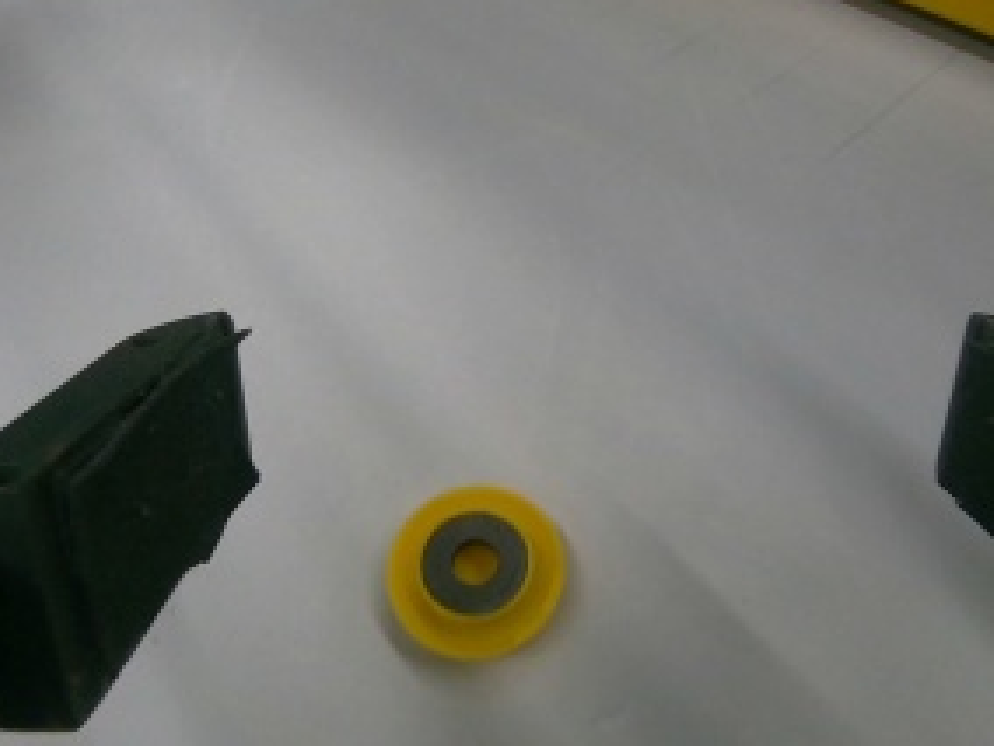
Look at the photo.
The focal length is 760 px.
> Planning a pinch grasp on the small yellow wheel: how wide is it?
The small yellow wheel measures 3.0 centimetres across.
